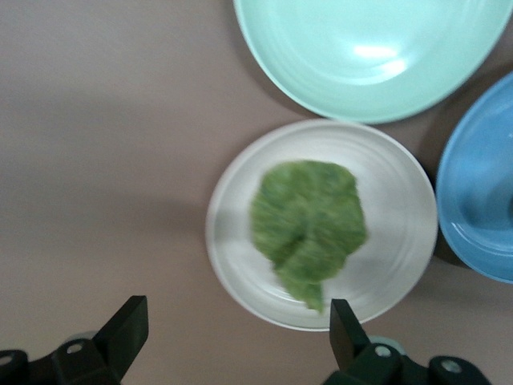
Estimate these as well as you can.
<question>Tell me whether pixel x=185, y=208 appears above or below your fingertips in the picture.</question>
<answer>Above</answer>
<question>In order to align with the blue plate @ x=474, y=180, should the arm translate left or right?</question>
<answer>Right</answer>
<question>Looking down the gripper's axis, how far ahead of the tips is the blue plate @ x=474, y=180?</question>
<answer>Roughly 111 mm</answer>
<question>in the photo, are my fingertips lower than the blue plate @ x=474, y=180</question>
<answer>Yes</answer>
